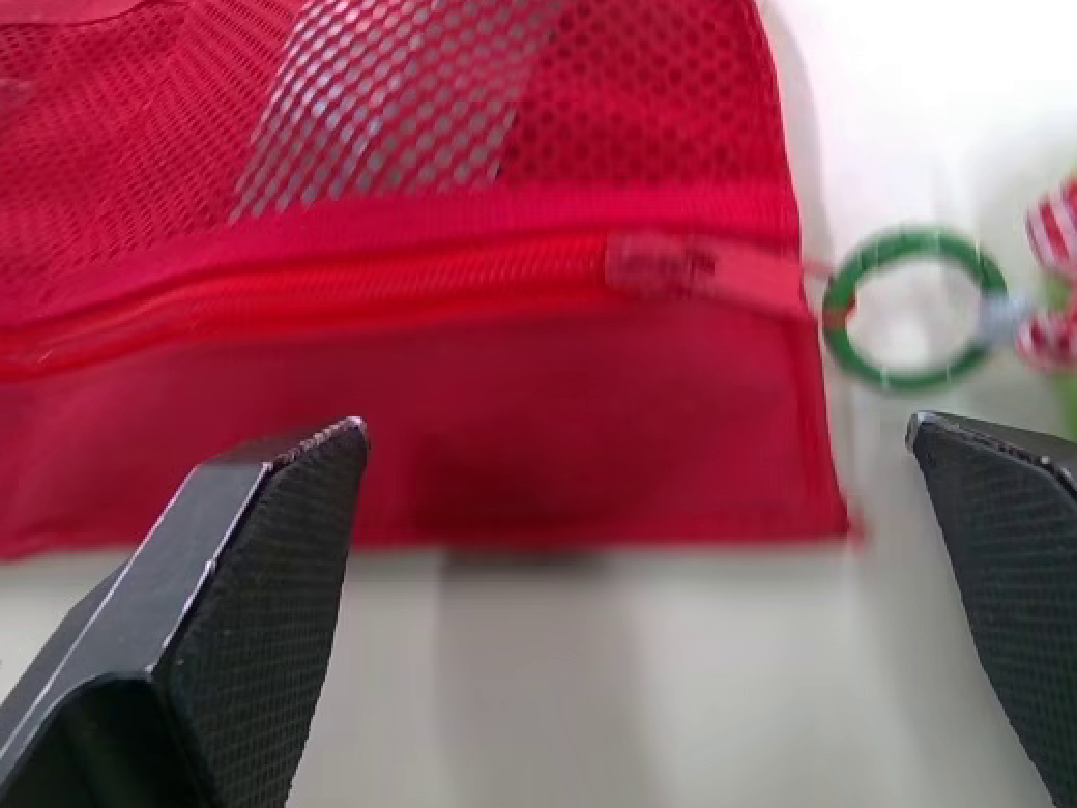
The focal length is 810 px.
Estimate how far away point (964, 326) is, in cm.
10.7
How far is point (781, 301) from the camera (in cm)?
10.0
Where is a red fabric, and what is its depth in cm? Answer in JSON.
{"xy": [307, 177], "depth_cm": 12.0}
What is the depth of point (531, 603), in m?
0.10
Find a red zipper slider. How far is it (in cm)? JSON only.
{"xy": [670, 266], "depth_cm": 9.9}
